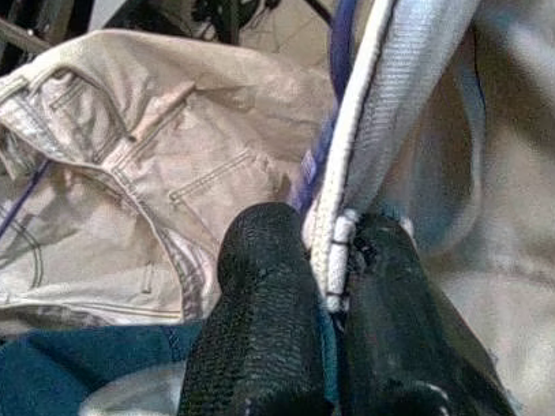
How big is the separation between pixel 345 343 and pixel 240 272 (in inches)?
0.63

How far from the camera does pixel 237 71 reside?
0.635 metres

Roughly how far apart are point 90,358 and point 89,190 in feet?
0.766

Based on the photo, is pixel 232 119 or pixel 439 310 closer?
pixel 439 310

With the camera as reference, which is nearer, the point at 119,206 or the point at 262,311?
the point at 262,311

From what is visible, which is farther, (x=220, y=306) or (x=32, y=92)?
(x=32, y=92)

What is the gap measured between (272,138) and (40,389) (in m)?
0.416

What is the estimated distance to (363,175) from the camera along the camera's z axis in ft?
0.262

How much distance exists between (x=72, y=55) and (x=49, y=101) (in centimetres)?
5.4

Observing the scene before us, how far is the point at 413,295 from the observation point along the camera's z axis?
6.8 cm

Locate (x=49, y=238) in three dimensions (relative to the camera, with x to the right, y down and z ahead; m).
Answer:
(-0.245, 0.032, 0.589)

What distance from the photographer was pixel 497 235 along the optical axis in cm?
12.7

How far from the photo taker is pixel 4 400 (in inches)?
13.77

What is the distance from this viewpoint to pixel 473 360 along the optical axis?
64 millimetres

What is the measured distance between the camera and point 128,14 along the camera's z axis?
692mm

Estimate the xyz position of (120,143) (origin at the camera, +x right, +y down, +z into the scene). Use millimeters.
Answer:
(-164, -67, 571)

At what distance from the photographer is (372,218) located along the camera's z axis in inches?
3.15

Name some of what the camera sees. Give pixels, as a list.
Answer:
- purple hanger (341, 45)
